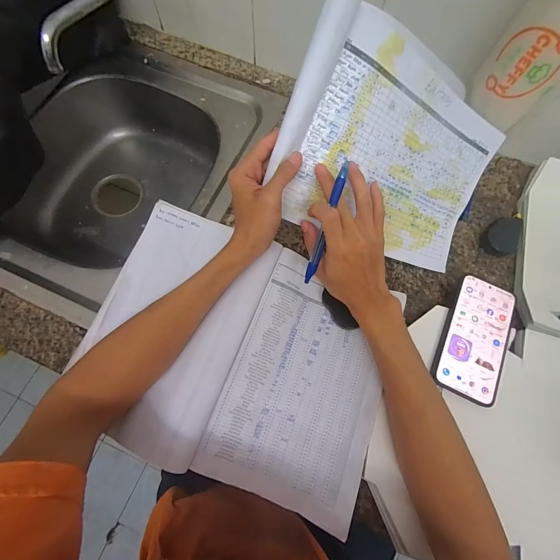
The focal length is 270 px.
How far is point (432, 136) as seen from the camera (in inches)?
13.48

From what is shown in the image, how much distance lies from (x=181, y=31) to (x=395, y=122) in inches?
19.82

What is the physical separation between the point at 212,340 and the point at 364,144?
297mm

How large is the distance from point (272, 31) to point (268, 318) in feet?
1.60

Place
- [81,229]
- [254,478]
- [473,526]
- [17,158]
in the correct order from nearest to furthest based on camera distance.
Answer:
1. [473,526]
2. [254,478]
3. [17,158]
4. [81,229]

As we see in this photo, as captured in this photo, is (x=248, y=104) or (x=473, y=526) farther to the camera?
(x=248, y=104)

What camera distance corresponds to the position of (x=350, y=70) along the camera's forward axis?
0.27 meters

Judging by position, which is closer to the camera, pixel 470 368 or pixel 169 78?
pixel 470 368

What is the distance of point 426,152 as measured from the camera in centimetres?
34.9

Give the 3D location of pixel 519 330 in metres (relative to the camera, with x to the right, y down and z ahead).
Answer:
(0.333, 0.070, 0.374)

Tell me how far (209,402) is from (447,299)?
35.8 cm

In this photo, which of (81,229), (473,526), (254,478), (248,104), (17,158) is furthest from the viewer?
(81,229)

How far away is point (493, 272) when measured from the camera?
0.41 meters

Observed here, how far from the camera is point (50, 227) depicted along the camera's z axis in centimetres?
53.4

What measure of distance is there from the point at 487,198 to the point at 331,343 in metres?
0.37

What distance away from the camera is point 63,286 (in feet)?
1.30

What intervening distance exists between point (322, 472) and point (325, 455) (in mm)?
18

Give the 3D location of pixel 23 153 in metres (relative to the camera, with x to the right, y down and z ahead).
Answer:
(-0.384, -0.189, 0.402)

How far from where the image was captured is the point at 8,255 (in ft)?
1.31

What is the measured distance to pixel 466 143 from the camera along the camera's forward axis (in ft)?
1.20

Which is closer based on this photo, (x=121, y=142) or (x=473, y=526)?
(x=473, y=526)

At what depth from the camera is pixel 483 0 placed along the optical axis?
0.31 m

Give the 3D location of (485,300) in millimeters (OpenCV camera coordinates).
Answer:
(285, 29, 373)
